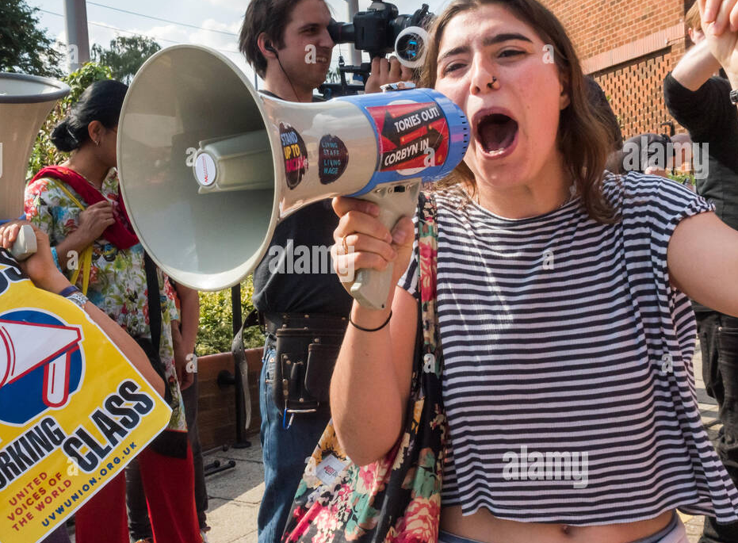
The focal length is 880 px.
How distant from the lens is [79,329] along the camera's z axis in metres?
1.79

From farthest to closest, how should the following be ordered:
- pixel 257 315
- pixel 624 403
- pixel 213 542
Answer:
pixel 213 542 > pixel 257 315 > pixel 624 403

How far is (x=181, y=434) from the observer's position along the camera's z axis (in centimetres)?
343

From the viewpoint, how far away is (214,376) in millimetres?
5914

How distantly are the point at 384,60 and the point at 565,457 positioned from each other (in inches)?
72.8

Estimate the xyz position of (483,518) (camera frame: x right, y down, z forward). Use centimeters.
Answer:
(20, 44, 157)

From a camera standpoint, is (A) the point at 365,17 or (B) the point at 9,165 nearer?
(B) the point at 9,165

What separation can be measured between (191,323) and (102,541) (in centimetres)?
125

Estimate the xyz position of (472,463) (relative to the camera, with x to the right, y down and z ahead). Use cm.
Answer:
(18, 34, 156)

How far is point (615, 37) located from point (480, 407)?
15230mm

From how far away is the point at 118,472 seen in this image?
5.66 feet

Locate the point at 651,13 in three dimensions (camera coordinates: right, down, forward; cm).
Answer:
(447, -410, 1448)

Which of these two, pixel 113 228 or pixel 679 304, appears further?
pixel 113 228

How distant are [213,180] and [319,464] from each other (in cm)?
60

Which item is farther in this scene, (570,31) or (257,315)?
(257,315)

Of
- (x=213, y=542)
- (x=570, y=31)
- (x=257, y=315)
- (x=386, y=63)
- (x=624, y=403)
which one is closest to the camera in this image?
(x=624, y=403)

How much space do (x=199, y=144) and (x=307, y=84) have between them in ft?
5.80

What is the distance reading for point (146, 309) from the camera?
3439mm

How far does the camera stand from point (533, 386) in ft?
5.13

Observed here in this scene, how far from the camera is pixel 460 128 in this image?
5.04 ft

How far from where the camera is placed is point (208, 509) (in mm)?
4797

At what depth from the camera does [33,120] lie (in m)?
1.85

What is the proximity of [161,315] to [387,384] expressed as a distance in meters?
2.15
